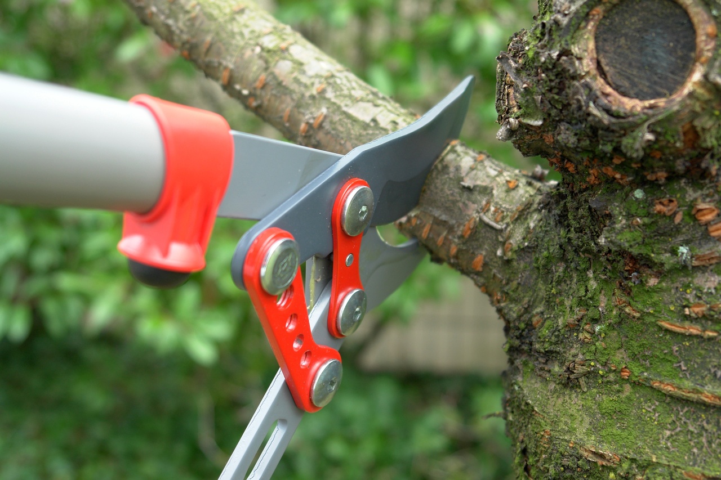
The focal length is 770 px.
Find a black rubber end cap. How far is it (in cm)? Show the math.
Position in the image: (156, 275)
Edges: (128, 269), (186, 281)
Size in the image = sqrt((186 - 128)^2 + (281 - 269)^2) = 59 px
Real size: about 2.1 cm
Distance = focal length * real size / size in the image = 770 * 2.1 / 59 = 27.4 cm
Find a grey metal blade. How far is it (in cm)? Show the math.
Position in the image: (373, 166)
Edges: (231, 269), (471, 92)
Size in the image = sqrt((471 - 231)^2 + (269 - 92)^2) = 298 px
Real size: about 13.7 cm
Distance = focal length * real size / size in the image = 770 * 13.7 / 298 = 35.4 cm
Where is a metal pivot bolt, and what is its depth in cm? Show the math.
Position in the image: (280, 266)
Edges: (270, 293), (290, 238)
Size in the image = sqrt((290 - 270)^2 + (293 - 238)^2) = 59 px
Real size: about 2.3 cm
Distance = focal length * real size / size in the image = 770 * 2.3 / 59 = 30.0 cm
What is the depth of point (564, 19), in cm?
27.8
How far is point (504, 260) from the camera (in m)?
0.364
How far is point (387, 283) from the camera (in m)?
0.400
